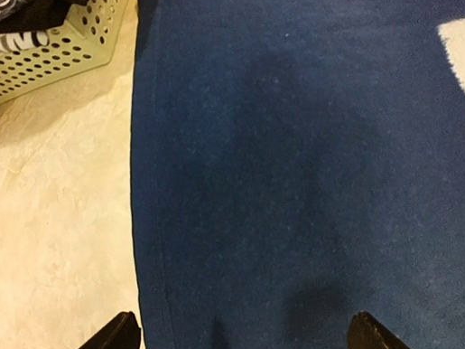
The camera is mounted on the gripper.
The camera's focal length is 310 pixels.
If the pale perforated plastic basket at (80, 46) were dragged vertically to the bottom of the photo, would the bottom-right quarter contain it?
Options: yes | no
no
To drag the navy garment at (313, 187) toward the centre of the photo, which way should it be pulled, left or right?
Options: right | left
left
